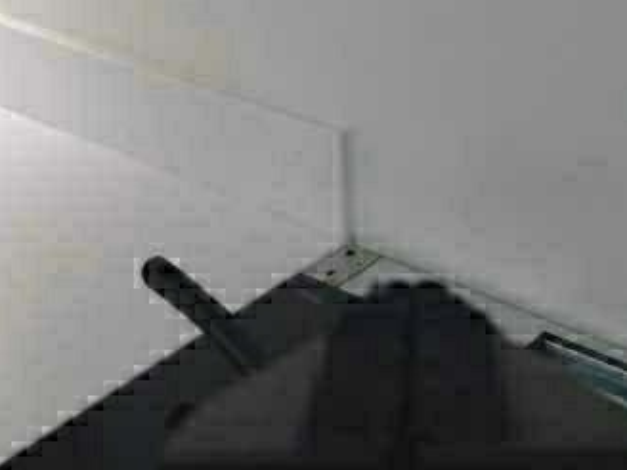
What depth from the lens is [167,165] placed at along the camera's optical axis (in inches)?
46.60

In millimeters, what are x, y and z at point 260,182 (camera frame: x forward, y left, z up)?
(1099, 46, 46)

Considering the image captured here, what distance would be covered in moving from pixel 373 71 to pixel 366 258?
0.166 meters

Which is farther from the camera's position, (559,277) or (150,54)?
(150,54)

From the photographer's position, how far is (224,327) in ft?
2.816

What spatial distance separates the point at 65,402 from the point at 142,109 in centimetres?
36.4

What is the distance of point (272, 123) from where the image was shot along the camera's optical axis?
1.055m

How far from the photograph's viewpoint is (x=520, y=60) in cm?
85.0

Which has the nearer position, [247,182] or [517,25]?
[517,25]

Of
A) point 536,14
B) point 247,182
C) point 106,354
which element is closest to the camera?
point 536,14

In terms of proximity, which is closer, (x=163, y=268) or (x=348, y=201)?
(x=163, y=268)

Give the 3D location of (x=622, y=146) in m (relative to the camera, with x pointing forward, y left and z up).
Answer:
(0.821, -0.210, 0.061)

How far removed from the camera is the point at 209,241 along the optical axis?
1.083 metres

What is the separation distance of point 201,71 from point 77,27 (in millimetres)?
168

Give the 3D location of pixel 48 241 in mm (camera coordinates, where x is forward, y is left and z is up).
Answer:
(1106, 230, -6)

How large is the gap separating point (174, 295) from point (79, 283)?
0.195 meters

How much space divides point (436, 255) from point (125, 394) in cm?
27.1

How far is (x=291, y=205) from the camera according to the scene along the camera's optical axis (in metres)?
1.084

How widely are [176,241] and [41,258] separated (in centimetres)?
11.5

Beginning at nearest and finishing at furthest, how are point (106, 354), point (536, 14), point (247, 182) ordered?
1. point (536, 14)
2. point (106, 354)
3. point (247, 182)

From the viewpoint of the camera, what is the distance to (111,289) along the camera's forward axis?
1.028 metres

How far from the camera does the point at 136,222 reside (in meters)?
1.124

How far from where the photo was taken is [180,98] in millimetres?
1127
